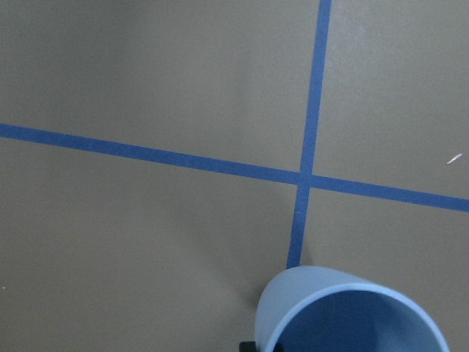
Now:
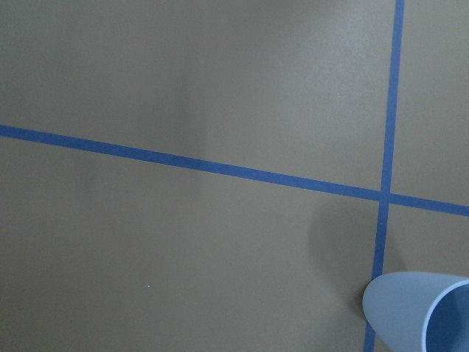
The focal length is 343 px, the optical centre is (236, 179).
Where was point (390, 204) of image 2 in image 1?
[310, 188]
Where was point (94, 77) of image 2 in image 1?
out of view
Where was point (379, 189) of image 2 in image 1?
[298, 170]
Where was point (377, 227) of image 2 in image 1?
[293, 216]
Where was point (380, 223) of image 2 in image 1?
[297, 211]
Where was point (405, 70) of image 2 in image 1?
[335, 24]
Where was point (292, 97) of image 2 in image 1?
[191, 58]
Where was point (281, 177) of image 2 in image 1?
[175, 156]
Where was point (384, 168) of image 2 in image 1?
[305, 145]
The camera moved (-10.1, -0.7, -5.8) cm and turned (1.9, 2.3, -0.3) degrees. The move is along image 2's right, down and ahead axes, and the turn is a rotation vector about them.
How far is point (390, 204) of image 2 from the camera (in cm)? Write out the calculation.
In image 1: (310, 188)
Lens distortion: small
With the camera's turn undone = (310, 188) rotated by (-1.9, -2.3, 0.3) degrees = (296, 200)
Shift in x = 296 - 390 = -94 px
Pixels from centre = 296 - 236 = 60 px
Depth = (focal length · move right - pixels from centre · move ahead) / shift = (343 · (-10.1) - 60 · (-5.8)) / (-94) = (-3464.3 - (-348)) / (-94) = -3116.3 / (-94) = 33.2 cm
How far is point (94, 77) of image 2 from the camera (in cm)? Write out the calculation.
In image 1: out of view, so can't triangulate
Estimated depth ≈ 31.6 cm
